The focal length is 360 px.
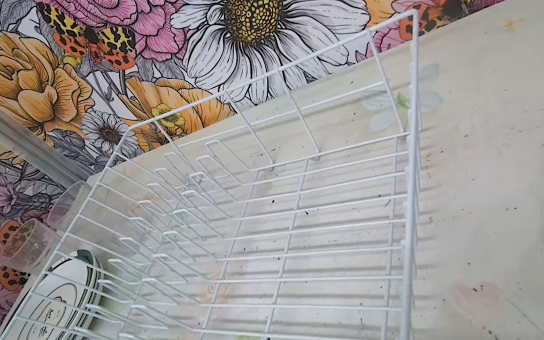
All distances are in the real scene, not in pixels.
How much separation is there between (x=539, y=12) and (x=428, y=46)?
12.4 centimetres

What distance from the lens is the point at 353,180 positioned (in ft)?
1.32

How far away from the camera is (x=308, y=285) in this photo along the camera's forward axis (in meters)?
0.36

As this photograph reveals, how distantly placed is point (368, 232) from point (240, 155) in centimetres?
27.9

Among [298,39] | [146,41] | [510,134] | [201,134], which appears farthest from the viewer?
[201,134]

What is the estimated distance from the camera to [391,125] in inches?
16.76

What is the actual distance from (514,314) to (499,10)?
36.2 centimetres

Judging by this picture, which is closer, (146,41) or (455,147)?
(455,147)

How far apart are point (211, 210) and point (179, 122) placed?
10.95 inches

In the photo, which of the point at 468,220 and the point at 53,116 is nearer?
the point at 468,220

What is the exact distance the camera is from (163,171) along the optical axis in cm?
69.8

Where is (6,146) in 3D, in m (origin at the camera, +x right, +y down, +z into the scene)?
(-0.576, -0.045, 0.844)

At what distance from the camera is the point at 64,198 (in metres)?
0.84

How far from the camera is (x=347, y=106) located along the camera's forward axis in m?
0.50

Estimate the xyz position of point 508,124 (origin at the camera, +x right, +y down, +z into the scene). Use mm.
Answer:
(231, -41, 334)

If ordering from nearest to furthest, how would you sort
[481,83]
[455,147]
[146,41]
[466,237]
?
[466,237], [455,147], [481,83], [146,41]

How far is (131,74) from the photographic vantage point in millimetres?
689

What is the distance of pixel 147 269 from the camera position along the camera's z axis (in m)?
0.53

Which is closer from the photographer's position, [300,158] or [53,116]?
[300,158]

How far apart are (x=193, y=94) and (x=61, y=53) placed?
23.8 cm

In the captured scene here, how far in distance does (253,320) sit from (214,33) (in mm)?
417

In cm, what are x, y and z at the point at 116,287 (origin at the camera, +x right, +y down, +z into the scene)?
(-23.1, 16.7, 55.5)

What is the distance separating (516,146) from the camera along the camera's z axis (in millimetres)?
315
